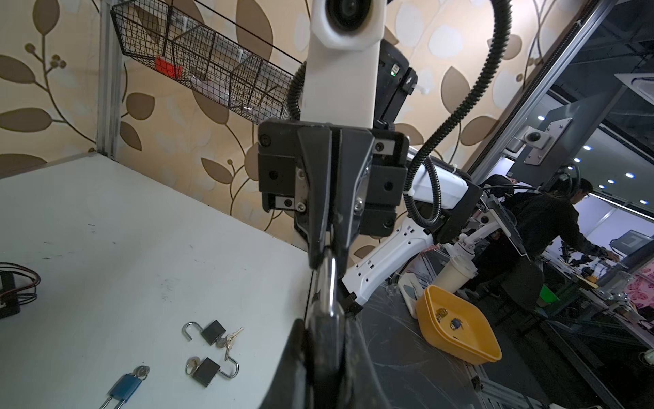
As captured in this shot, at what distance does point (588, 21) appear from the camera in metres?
0.50

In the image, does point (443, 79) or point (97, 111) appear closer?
point (443, 79)

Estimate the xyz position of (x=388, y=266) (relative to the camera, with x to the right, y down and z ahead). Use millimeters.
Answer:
(125, 116, 454)

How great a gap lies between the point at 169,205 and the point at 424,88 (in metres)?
0.76

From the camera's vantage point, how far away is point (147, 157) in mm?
738

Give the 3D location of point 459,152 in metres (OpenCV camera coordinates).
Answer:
(0.389, -0.140, 0.664)

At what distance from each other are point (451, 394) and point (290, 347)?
2.310 feet

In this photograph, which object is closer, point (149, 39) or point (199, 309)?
point (199, 309)

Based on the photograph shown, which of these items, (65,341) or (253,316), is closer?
(65,341)

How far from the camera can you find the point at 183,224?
1.974 ft

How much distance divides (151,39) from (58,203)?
1.316 ft

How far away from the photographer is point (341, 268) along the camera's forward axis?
8.8 centimetres

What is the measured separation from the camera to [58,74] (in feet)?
1.75

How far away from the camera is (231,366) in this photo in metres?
0.40

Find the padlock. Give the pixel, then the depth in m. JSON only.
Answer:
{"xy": [330, 301], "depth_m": 0.090}

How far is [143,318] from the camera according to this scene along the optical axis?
0.40m

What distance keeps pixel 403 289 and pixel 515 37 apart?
735 mm

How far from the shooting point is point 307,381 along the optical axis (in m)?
0.06
